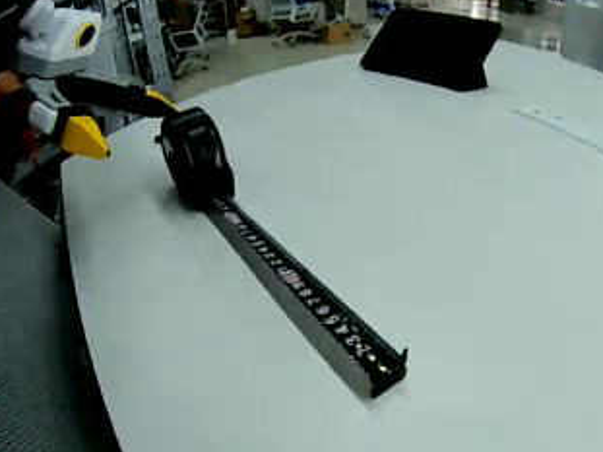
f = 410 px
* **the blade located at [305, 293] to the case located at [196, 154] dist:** 186mm
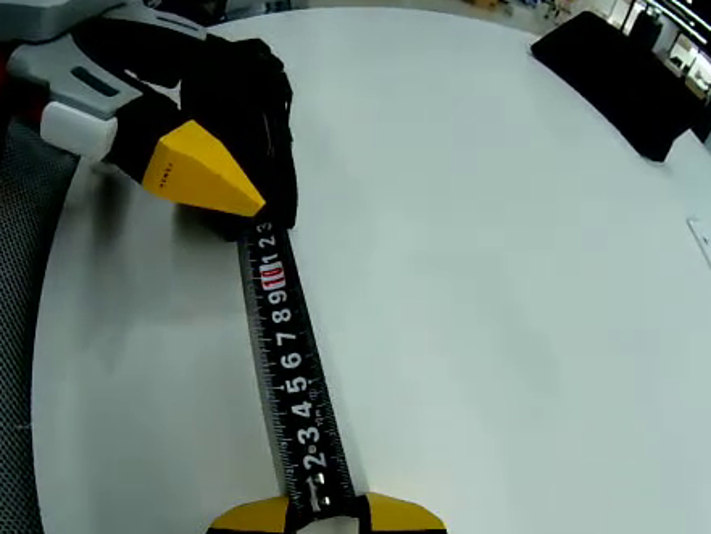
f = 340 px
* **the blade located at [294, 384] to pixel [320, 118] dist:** 176mm
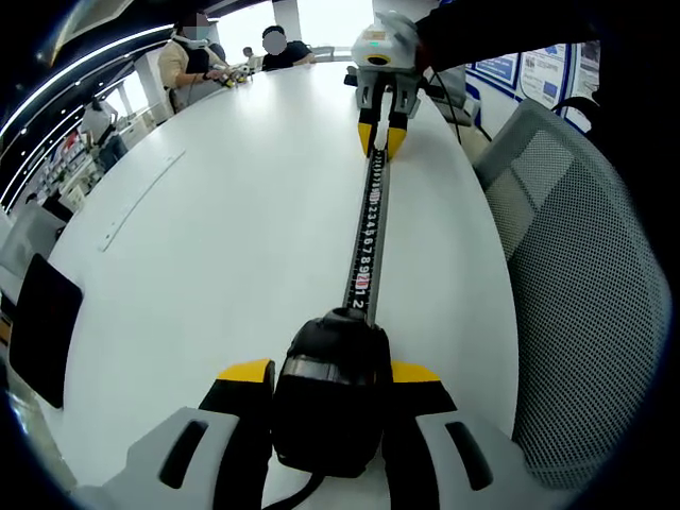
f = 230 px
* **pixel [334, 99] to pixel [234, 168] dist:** 376mm
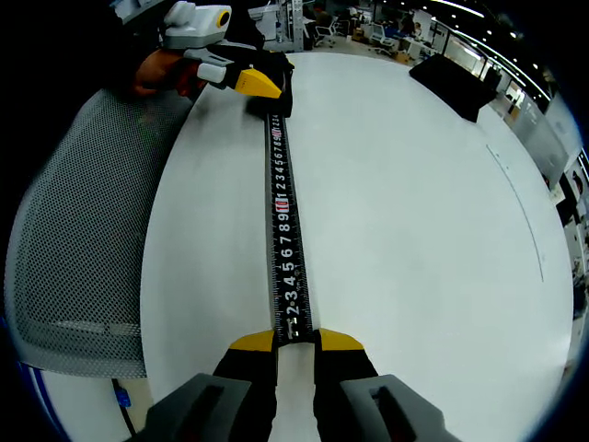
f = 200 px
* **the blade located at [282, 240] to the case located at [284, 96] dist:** 186mm
